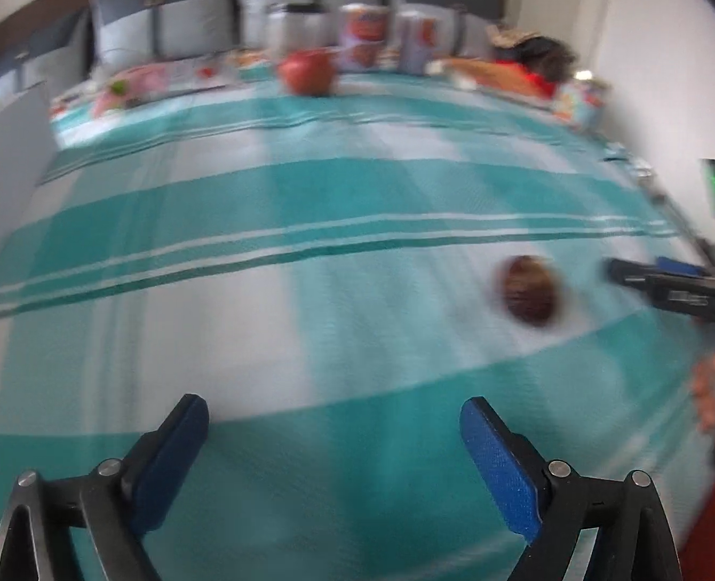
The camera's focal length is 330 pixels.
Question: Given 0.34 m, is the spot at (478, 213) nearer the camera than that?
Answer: Yep.

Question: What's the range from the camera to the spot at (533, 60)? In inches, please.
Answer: 39.0 in.

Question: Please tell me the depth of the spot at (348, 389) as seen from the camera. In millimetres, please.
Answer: 123 mm.

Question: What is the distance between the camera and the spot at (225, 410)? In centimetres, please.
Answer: 11.1 cm.

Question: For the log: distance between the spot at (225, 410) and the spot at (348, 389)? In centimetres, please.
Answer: 4.8 cm.

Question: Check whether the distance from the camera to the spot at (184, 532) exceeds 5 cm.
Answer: Yep.

